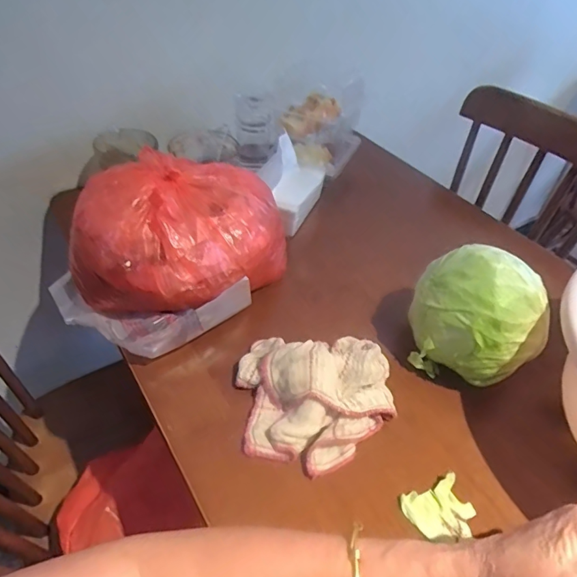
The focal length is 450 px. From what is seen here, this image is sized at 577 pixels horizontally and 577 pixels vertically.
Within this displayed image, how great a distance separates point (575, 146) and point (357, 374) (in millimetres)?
575

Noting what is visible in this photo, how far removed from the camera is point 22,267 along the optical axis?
2.591 feet

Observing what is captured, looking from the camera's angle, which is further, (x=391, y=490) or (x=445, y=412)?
(x=445, y=412)

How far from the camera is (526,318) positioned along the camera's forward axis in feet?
1.358

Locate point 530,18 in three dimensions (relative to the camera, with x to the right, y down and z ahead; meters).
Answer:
(0.590, -0.659, 1.088)

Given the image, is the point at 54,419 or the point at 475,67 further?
the point at 475,67

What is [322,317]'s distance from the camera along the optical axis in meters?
0.575

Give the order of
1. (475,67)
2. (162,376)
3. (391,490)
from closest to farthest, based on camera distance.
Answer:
(391,490) → (162,376) → (475,67)

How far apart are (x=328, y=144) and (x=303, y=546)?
549 millimetres

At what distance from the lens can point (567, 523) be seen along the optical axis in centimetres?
25.0

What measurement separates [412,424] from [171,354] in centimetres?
25.4

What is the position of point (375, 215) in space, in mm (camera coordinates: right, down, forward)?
(150, -125, 768)

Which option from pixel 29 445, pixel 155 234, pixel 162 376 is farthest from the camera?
pixel 29 445

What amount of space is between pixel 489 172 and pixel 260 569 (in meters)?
0.788

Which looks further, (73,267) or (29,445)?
(29,445)

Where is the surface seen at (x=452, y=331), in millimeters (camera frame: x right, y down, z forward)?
(159, 41, 433)

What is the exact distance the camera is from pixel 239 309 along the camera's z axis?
519 mm

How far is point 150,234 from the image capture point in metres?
0.435

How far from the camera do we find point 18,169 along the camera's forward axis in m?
0.578

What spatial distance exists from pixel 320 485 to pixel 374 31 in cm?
80.8

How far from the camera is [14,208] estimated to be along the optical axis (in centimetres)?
66.3

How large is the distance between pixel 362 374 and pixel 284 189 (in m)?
0.290

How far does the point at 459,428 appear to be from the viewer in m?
0.426
